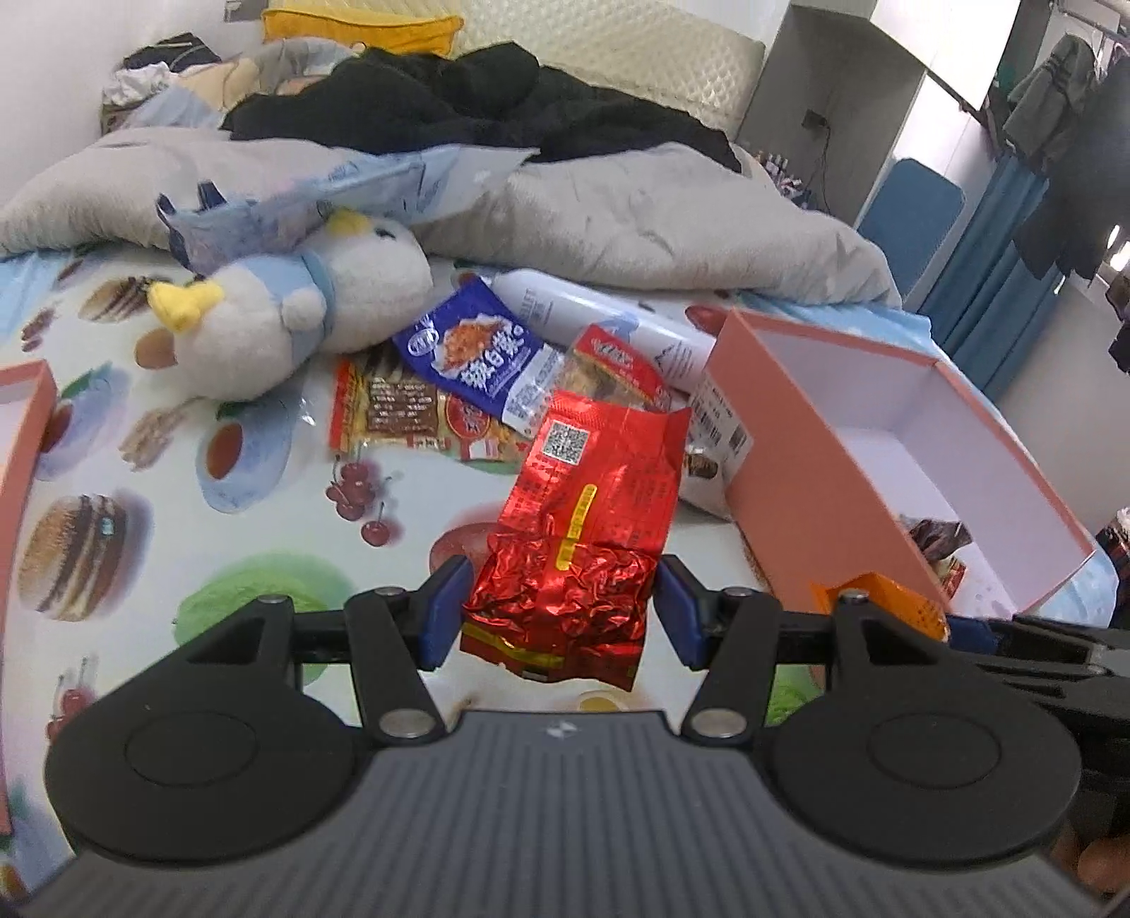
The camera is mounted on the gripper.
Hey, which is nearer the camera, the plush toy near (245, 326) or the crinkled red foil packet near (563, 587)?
The crinkled red foil packet, it seems.
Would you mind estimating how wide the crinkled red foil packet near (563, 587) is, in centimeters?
Roughly 4.9 cm.
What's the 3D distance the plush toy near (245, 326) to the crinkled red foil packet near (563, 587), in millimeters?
Best guess: 275 mm.
